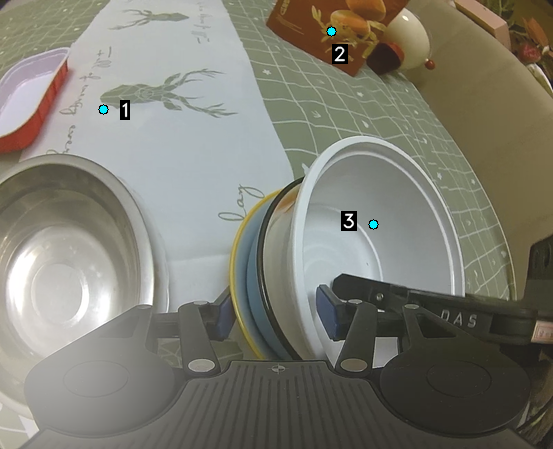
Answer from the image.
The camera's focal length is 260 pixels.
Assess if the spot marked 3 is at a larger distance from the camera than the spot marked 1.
no
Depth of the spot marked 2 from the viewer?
about 16.0 in
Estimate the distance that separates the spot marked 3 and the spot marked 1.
about 11.6 in
